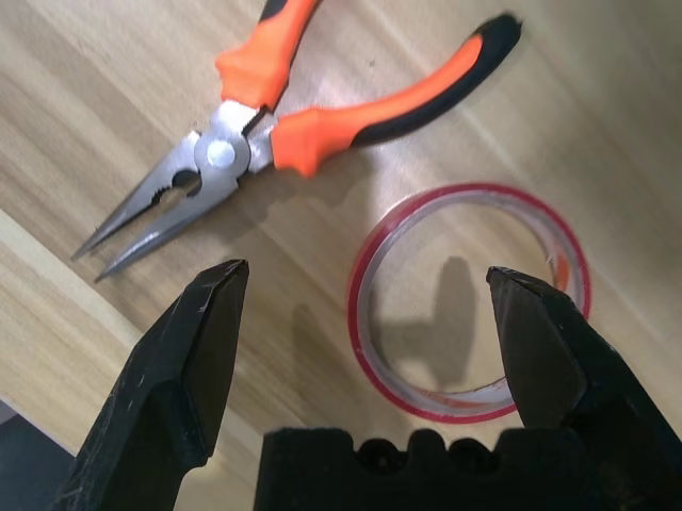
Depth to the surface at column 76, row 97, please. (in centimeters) 14.3 centimeters
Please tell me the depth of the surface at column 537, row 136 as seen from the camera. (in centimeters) 15.3 centimeters
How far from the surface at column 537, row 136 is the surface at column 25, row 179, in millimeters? 181 millimeters
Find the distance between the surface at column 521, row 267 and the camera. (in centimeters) 15.9 centimeters
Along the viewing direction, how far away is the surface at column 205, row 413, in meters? 0.085 meters
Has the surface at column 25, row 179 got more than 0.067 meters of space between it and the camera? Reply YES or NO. YES
